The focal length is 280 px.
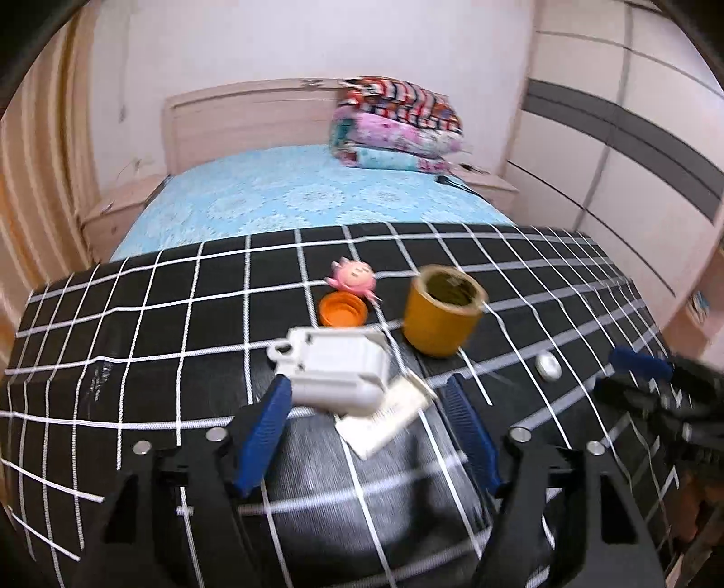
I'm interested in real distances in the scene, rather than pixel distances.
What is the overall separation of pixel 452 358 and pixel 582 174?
5.806 feet

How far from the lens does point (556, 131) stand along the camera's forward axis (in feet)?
3.937

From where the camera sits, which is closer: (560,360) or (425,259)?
(560,360)

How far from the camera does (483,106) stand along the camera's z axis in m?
1.375

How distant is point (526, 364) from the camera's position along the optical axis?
0.582 feet

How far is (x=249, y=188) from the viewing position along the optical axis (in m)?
0.914

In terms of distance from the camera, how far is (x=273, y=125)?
1216 mm

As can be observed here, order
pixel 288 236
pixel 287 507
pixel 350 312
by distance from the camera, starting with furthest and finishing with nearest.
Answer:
pixel 288 236, pixel 350 312, pixel 287 507

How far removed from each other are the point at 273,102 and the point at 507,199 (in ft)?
5.077

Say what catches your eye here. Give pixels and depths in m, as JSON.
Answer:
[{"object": "orange bottle cap", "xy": [343, 309], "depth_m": 0.181}, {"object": "small pink toy", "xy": [354, 277], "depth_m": 0.191}, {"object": "black grid-patterned cover", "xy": [150, 326], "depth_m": 0.155}, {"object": "paper card", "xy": [385, 414], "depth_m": 0.142}, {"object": "white plastic case", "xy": [337, 369], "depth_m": 0.137}]

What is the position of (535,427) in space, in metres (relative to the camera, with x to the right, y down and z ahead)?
(0.107, 0.077, 0.143)

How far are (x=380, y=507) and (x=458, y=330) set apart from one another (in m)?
0.106

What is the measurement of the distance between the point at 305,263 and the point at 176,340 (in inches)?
4.68

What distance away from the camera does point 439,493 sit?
116 millimetres

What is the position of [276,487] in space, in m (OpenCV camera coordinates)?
(-0.045, 0.087, 0.109)

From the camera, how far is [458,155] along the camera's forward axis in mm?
1624

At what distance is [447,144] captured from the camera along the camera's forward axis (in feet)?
3.919

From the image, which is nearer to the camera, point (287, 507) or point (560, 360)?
point (287, 507)
